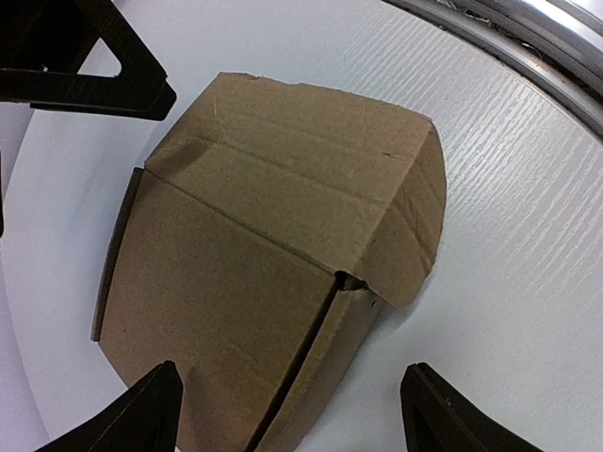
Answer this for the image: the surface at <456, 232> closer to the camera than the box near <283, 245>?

nope

